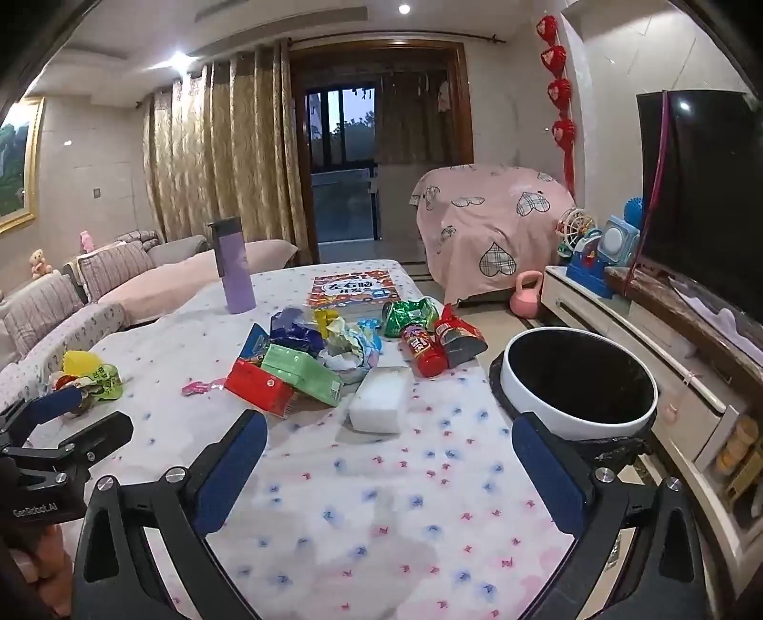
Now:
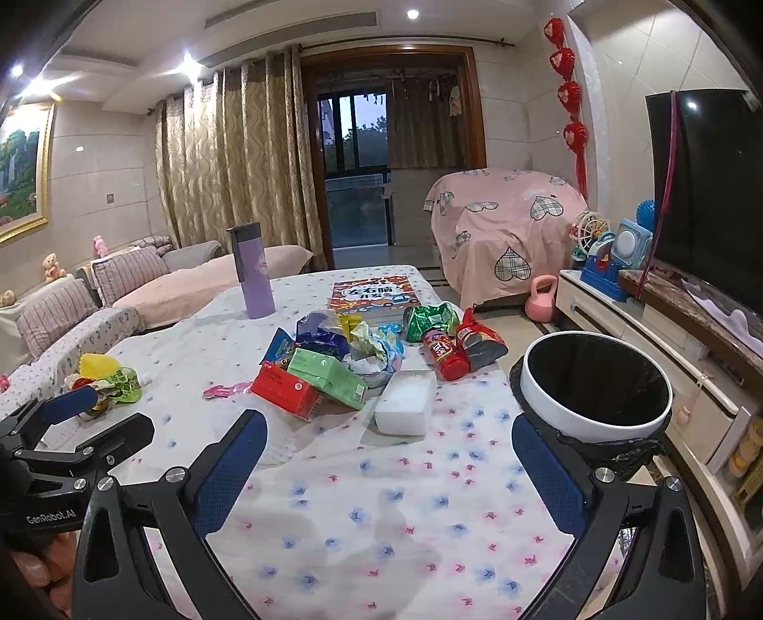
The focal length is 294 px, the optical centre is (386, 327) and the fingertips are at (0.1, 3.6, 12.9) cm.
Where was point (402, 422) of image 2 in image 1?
[376, 420]
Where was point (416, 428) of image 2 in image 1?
[390, 426]
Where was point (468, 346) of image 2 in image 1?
[446, 342]
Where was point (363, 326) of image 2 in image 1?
[339, 322]
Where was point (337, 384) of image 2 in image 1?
[311, 380]
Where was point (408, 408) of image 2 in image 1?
[382, 405]
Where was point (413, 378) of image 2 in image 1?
[389, 374]
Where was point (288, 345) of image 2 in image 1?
[265, 341]
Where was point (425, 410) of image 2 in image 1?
[399, 408]
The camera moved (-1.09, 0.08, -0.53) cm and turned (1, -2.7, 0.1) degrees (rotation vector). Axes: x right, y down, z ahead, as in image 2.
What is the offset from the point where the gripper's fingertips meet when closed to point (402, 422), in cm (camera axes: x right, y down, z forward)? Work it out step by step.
In image 1: (376, 420)
Lens distortion: too large to triangulate
Estimated depth ≈ 26.1 cm
Right of the camera ≈ 1.5 cm
Down from the camera ≈ 8.8 cm
Offset = (right, down, depth) - fingertips = (1.5, 8.8, 26.1) - (0.1, 3.6, 12.9) = (1.4, 5.2, 13.2) cm
Is that point where the fingertips would close? no
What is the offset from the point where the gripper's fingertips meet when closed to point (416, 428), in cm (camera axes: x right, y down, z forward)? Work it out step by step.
In image 1: (390, 426)
Lens distortion: too large to triangulate
Estimated depth ≈ 26.1 cm
Right of the camera ≈ 2.8 cm
Down from the camera ≈ 9.4 cm
Offset = (right, down, depth) - fingertips = (2.8, 9.4, 26.1) - (0.1, 3.6, 12.9) = (2.7, 5.8, 13.2) cm
Is that point where the fingertips would close? no
